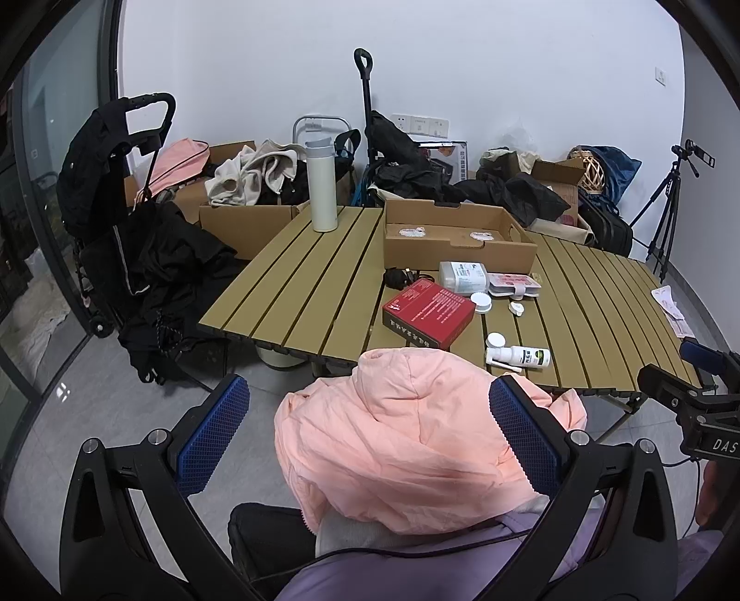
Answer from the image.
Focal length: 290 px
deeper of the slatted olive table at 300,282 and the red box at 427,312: the slatted olive table
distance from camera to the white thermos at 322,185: 24 inches
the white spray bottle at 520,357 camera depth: 13 inches
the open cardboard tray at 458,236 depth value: 26 inches
